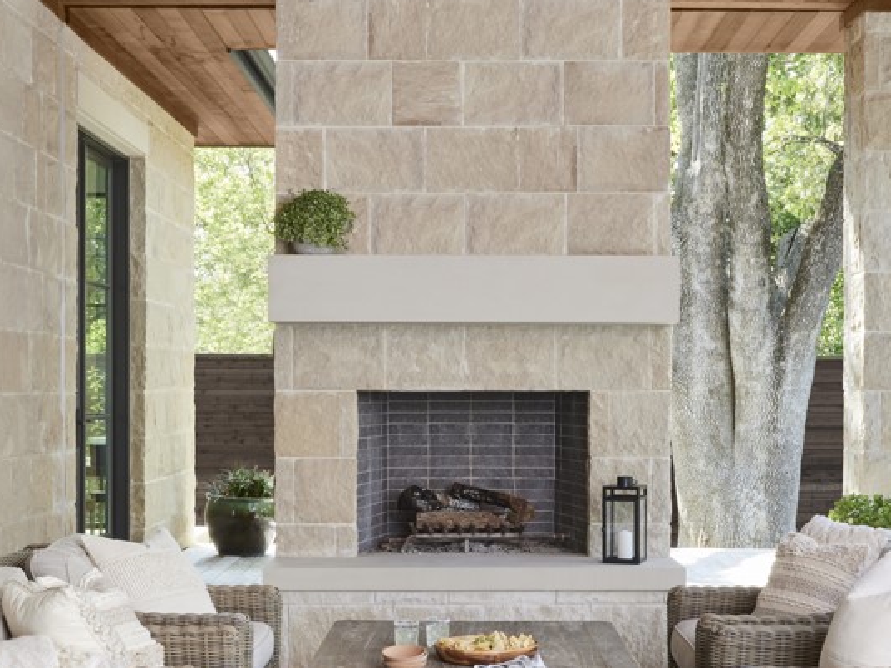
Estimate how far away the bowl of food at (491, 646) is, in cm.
408.2
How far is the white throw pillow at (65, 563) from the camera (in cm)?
434.0
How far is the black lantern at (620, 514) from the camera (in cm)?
568.8
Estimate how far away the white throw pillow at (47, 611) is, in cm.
354.5
